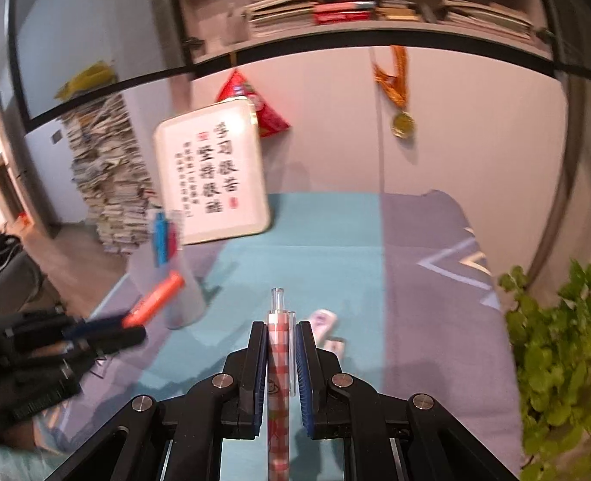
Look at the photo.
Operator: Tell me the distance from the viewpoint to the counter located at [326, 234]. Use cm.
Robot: 41.8 cm
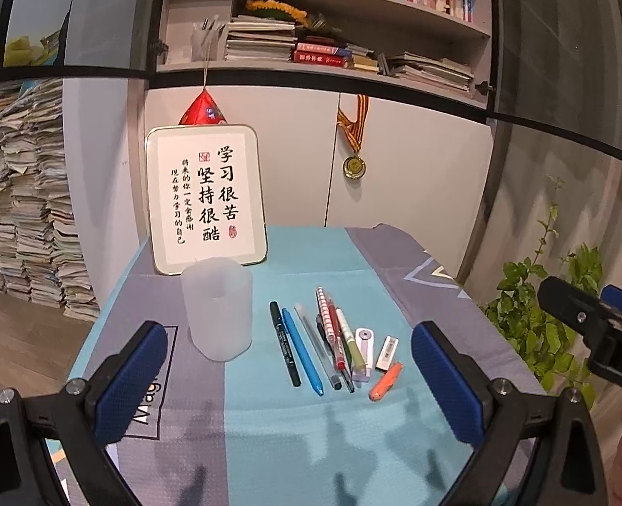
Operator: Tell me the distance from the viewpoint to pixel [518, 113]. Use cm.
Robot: 69.5 cm
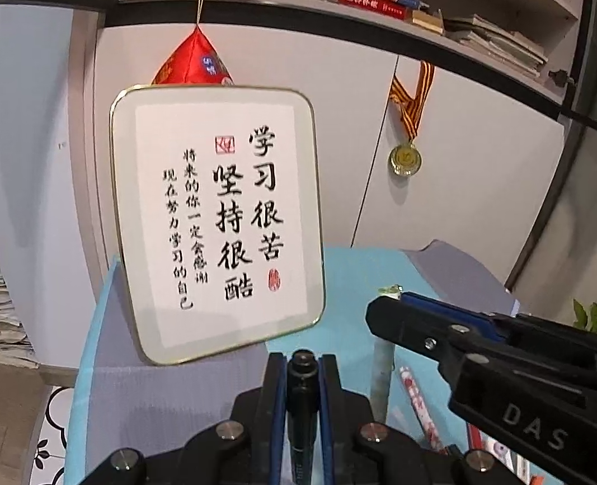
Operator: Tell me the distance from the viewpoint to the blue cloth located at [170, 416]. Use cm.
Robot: 23.4 cm
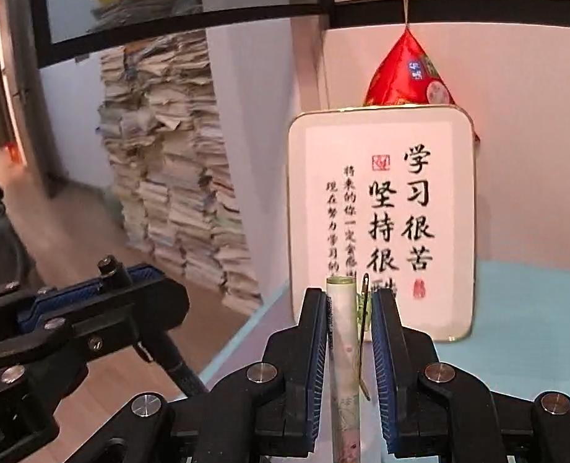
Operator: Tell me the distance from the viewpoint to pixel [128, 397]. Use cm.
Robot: 99.9 cm
